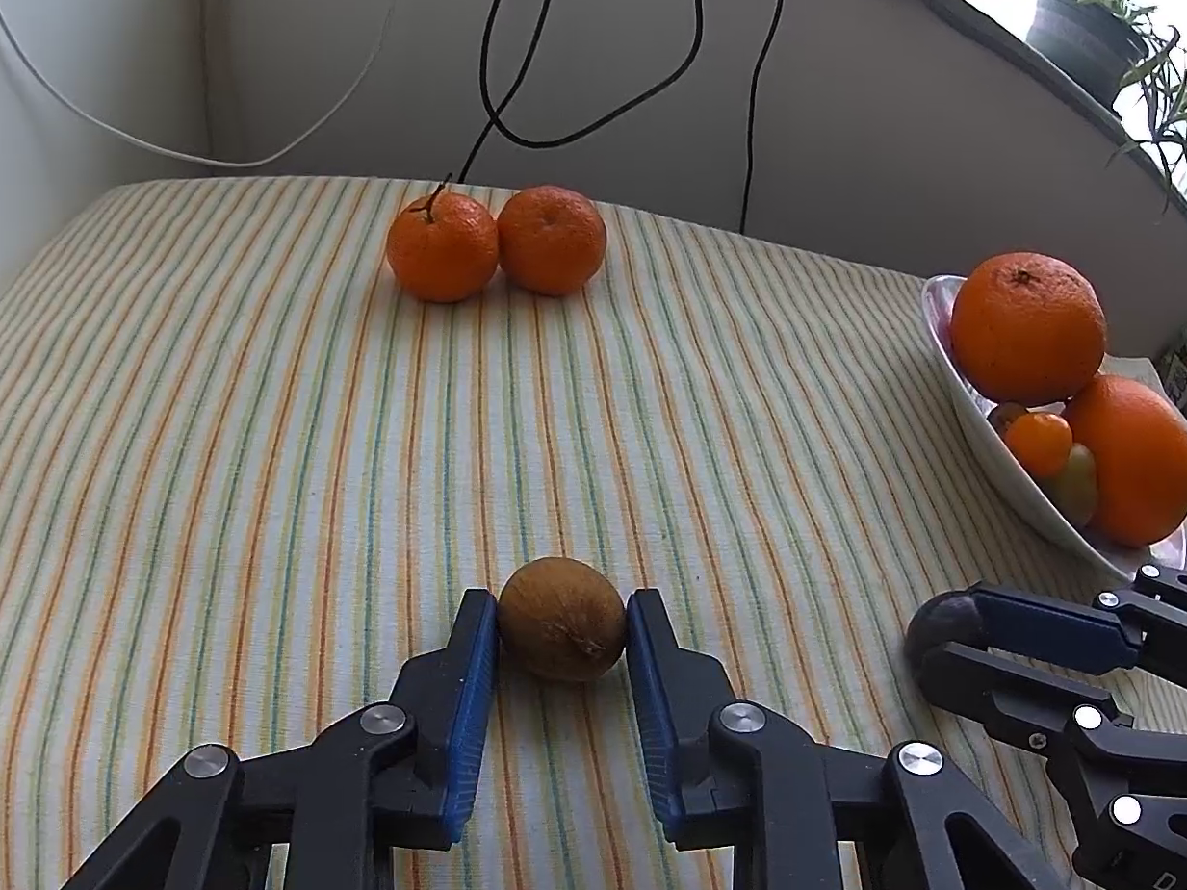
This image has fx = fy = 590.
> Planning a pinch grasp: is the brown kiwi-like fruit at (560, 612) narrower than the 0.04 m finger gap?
Yes
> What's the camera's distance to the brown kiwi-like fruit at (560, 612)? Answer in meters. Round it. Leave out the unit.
0.11
